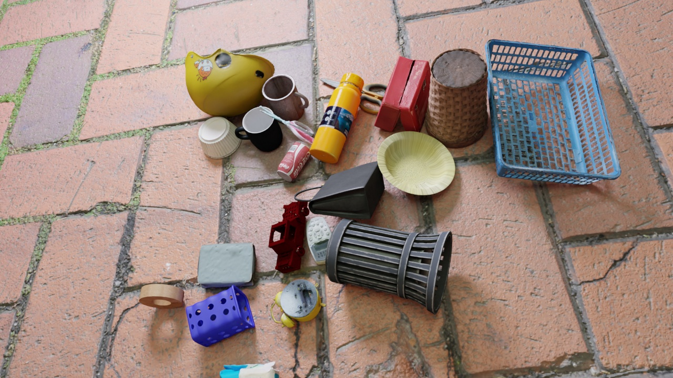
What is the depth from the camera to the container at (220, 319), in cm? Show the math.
Edges: (189, 329), (249, 304)
True span parallel to the image plane ≈ 13.9 cm
Span in pixels = √((249 - 189)² + (329 - 304)²) = 65 px
Focal length ≈ 480 px
Distance from the camera = focal length × true span / span in pixels = 480 × 13.9 / 65 = 102.6 cm
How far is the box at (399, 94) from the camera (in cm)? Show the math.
Edges: (410, 58), (390, 131)
True span parallel to the image plane ≈ 18.8 cm
Span in pixels = √((410 - 390)² + (131 - 58)²) = 76 px
Distance from the camera = focal length × true span / span in pixels = 480 × 18.8 / 76 = 118.7 cm
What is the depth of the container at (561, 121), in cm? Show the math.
Edges: (554, 45), (554, 182)
True span parallel to the image plane ≈ 31.2 cm
Span in pixels = 182 - 45 = 137 px
Distance from the camera = focal length × true span / span in pixels = 480 × 31.2 / 137 = 109.3 cm
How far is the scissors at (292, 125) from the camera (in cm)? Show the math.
Edges: (261, 106), (312, 143)
True span parallel to the image plane ≈ 16.2 cm
Span in pixels = √((312 - 261)² + (143 - 106)²) = 63 px
Distance from the camera = focal length × true span / span in pixels = 480 × 16.2 / 63 = 123.4 cm
